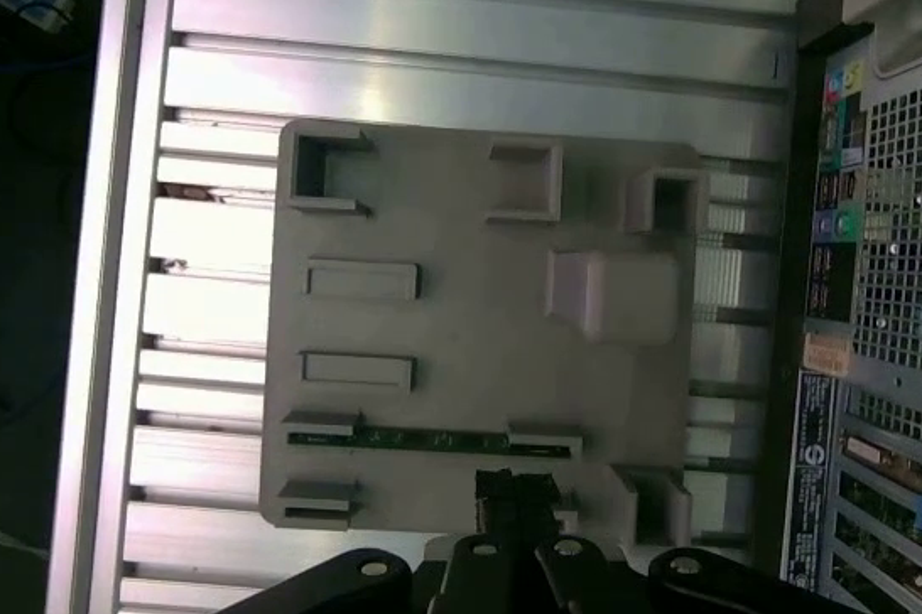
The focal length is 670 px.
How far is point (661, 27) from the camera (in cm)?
35.3
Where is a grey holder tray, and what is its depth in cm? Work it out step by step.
Pixel: (443, 321)
Opposite edges: (269, 322), (689, 345)
Apparent span = sqrt((689 - 269)**2 + (345 - 322)**2) = 421 px
Physical span ~ 21.6 cm
Depth = focal length * physical span / apparent span = 670 * 21.6 / 421 = 34.4 cm
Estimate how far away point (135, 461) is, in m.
0.35
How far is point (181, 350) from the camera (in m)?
0.35
